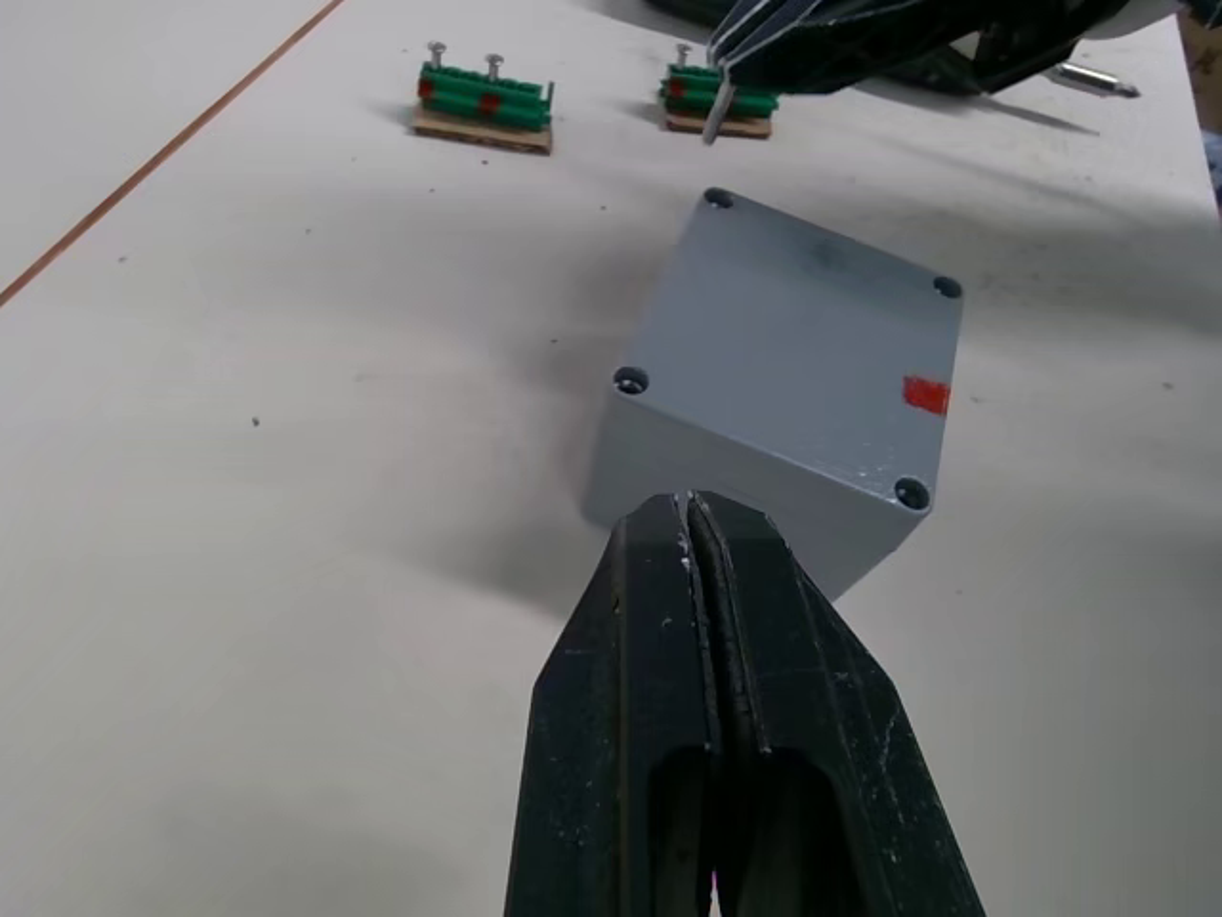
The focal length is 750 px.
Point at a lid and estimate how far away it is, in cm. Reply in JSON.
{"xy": [812, 350], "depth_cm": 16.6}
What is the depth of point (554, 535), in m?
0.19
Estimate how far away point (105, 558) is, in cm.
17.3
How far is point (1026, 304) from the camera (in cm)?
27.6
